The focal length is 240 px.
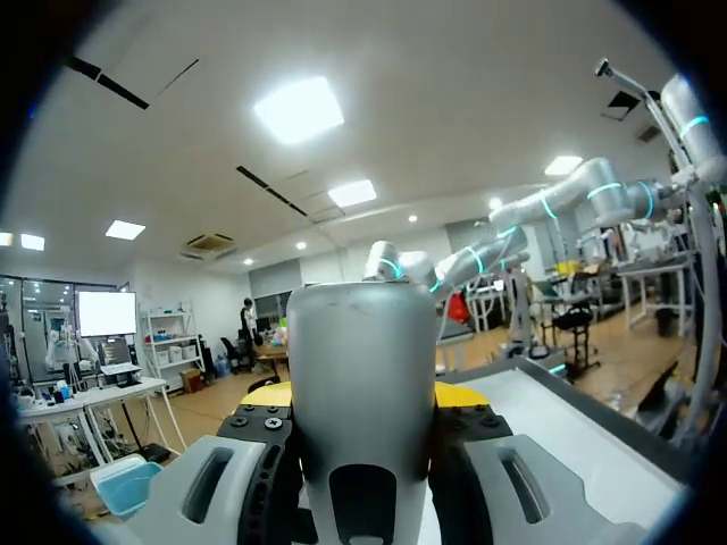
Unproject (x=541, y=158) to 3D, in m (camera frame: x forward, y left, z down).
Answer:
(2.626, -2.642, -1.884)

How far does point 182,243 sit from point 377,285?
4.49m

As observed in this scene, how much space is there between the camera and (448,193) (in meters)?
3.78

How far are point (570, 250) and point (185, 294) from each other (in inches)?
315.66

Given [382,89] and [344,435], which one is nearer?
[344,435]

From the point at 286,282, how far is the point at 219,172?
3720mm

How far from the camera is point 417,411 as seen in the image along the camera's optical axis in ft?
0.23

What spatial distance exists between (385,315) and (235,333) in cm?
606.9

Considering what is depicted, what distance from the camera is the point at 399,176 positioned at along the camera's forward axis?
3.02 meters

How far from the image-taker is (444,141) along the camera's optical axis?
229.8cm

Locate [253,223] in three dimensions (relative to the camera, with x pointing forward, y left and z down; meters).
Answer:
(3.391, 1.805, -0.909)

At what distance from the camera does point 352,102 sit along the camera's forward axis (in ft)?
5.17

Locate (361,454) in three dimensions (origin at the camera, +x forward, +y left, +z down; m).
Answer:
(0.067, 0.002, 0.060)

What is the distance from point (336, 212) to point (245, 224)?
149.6 centimetres

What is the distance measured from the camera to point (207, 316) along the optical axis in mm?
4392

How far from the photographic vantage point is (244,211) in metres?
2.94

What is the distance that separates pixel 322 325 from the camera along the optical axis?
0.07m

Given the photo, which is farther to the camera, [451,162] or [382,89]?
[451,162]

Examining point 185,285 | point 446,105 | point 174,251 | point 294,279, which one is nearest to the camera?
point 446,105

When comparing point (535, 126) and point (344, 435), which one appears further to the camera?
point (535, 126)

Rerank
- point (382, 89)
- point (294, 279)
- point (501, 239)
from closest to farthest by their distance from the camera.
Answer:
point (501, 239)
point (382, 89)
point (294, 279)

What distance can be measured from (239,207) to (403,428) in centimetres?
338.7

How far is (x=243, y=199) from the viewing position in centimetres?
263.3
